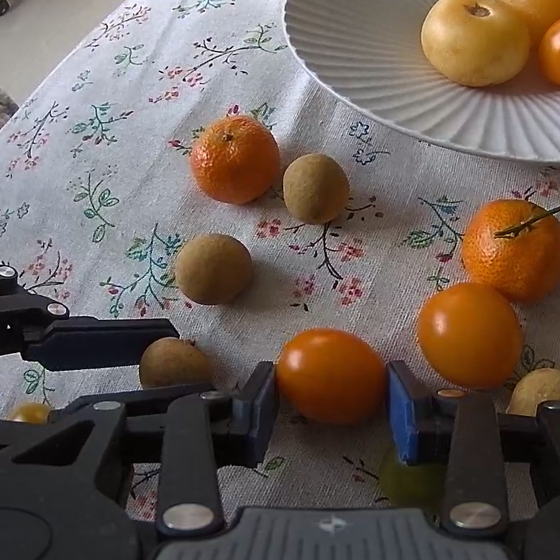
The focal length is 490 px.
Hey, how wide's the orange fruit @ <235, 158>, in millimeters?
Approximately 36mm.
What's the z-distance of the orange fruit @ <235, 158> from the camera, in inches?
7.3in.
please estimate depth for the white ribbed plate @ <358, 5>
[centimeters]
Maybe 22.4cm.
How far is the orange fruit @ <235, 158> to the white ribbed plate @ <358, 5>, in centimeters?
I'd say 11.2cm.
